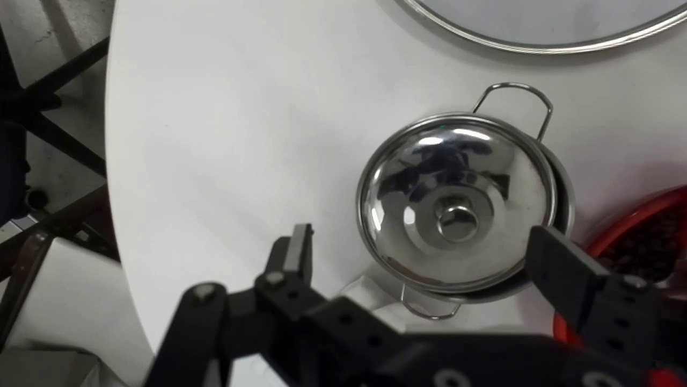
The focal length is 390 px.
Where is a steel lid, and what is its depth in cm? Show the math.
Pixel: (457, 187)
Opposite edges: (401, 279), (506, 124)
Size in pixels = sqrt((506 - 401)**2 + (279 - 124)**2) = 187 px
Actual size ~ 9.1 cm
Depth = focal length * actual size / size in pixels = 390 * 9.1 / 187 = 19.0 cm
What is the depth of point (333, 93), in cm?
25.0
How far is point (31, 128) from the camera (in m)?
0.94
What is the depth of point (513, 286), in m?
0.20
